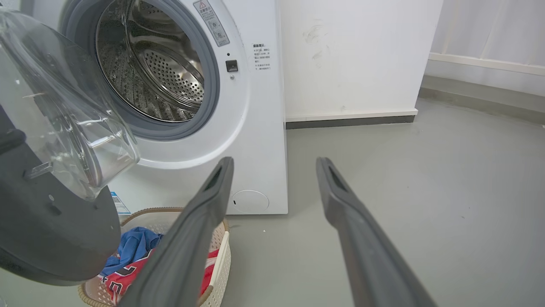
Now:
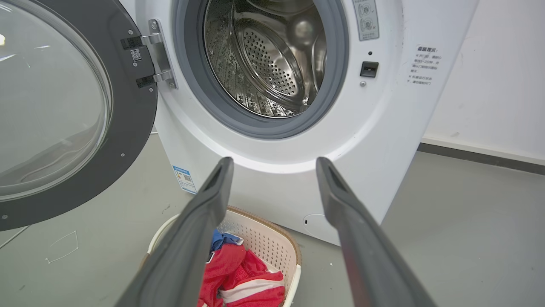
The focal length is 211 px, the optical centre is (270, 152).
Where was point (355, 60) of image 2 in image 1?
[221, 61]
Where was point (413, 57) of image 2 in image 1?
[252, 52]
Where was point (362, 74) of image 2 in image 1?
[228, 70]
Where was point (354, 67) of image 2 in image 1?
[221, 66]
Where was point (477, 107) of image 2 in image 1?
[351, 84]
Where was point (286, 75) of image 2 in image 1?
[194, 85]
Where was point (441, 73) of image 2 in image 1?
[273, 59]
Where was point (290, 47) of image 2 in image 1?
[190, 61]
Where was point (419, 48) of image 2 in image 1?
[253, 46]
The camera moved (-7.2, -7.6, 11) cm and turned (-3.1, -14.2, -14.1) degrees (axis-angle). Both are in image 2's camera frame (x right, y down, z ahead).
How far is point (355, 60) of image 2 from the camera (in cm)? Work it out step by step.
Same point in image 1: (221, 61)
Lens distortion: small
With the camera's turn undone = (221, 61) rotated by (3.1, 14.2, 14.1) degrees = (298, 46)
Shift in x = 298 - 355 = -57 px
Pixels from centre = 298 - 270 = 28 px
Depth = (focal length · move right - pixels from centre · move ahead) / shift = (211 · (-7.2) - 28 · 11) / (-57) = (-1519.2 - 308) / (-57) = -1827.2 / (-57) = 32.1 cm
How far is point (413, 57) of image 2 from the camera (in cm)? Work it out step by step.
Same point in image 1: (252, 52)
Lens distortion: small
With the camera's turn undone = (252, 52) rotated by (3.1, 14.2, 14.1) degrees = (332, 40)
Shift in x = 332 - 413 = -81 px
Pixels from centre = 332 - 270 = 62 px
Depth = (focal length · move right - pixels from centre · move ahead) / shift = (211 · (-7.2) - 62 · 11) / (-81) = (-1519.2 - 682) / (-81) = -2201.2 / (-81) = 27.2 cm
